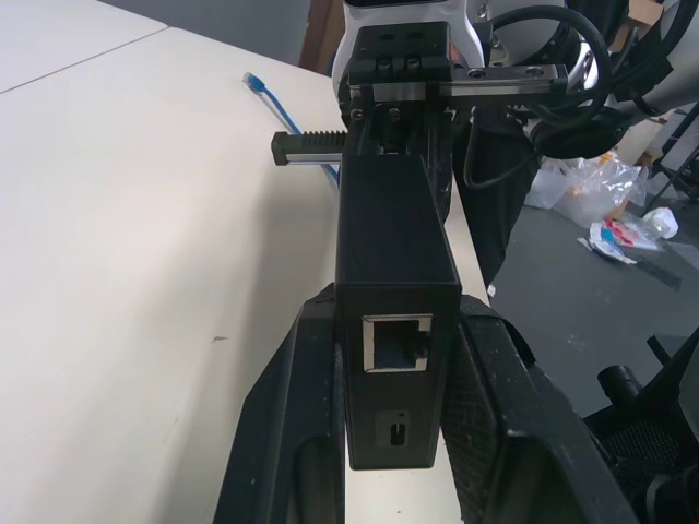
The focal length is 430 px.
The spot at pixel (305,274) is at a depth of 261 millimetres.
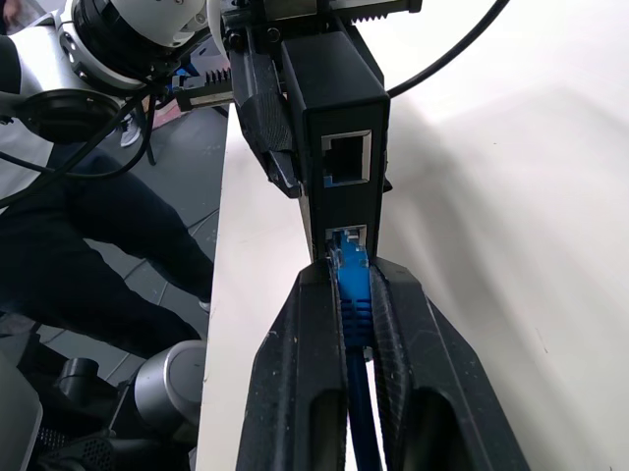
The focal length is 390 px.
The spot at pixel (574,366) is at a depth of 148 millimetres.
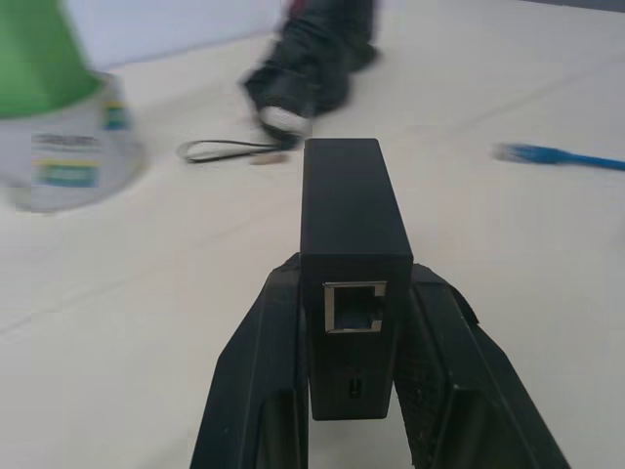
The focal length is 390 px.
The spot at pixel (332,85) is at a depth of 294 millimetres.
